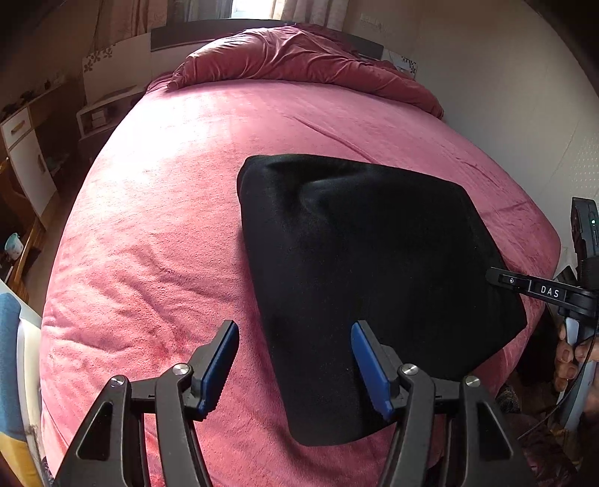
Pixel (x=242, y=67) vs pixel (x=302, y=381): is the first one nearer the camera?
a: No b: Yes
a

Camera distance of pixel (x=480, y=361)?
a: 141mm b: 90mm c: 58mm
a

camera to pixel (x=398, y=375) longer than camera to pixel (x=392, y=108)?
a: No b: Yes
a

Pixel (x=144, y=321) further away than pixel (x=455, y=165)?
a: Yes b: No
b

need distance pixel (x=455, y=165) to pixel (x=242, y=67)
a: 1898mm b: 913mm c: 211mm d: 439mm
b

